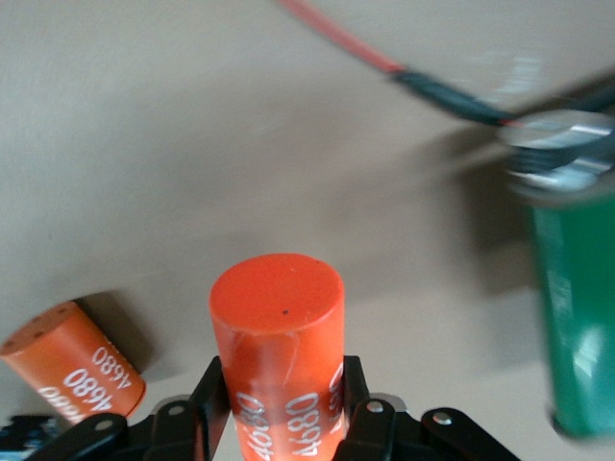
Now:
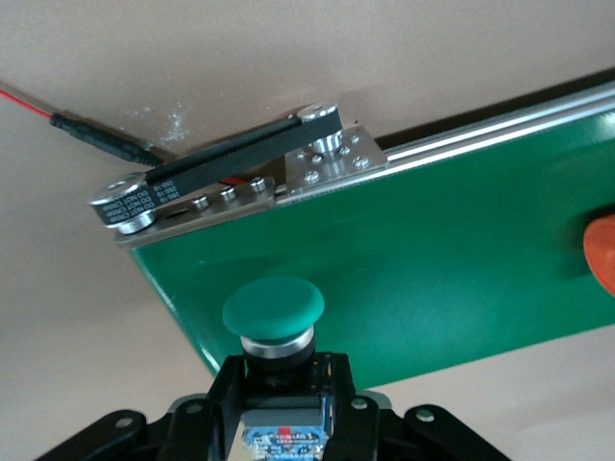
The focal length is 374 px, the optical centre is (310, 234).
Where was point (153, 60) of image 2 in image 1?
out of view
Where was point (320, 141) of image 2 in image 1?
out of view
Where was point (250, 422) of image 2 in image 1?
moved
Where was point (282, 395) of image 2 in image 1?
out of view
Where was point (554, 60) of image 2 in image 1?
out of view
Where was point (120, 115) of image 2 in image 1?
[457, 62]
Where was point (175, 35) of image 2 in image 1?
out of view
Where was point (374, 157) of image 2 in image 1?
out of view
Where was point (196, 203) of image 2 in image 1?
out of view
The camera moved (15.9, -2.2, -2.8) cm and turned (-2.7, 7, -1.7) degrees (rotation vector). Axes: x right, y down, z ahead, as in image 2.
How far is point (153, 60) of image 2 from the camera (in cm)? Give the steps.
In image 1: out of view, so can't triangulate
Depth ≈ 19.8 cm
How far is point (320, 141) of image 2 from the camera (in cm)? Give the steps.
In image 1: out of view, so can't triangulate
Depth ≈ 19.1 cm
